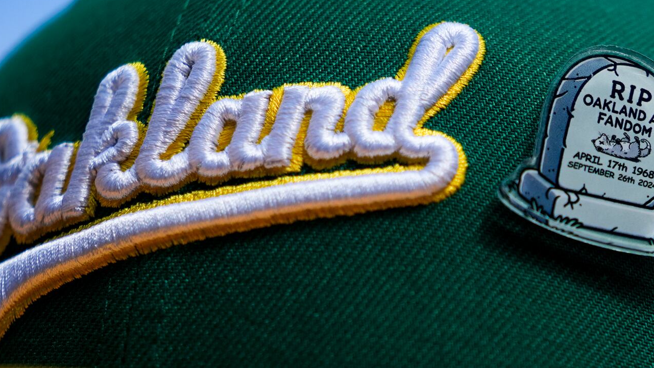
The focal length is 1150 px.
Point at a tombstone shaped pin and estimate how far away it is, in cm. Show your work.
Pixel: (605, 156)
Edges: (594, 243), (618, 48)
Size in the image = √((618 − 594)² + (243 − 48)²) = 196 px
True size ≈ 3.1 cm
Depth = focal length × true size ÷ size in the image = 1150 × 3.1 ÷ 196 = 18.2 cm
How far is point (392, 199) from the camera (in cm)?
18.1
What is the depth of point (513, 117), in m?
0.189
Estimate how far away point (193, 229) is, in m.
0.182
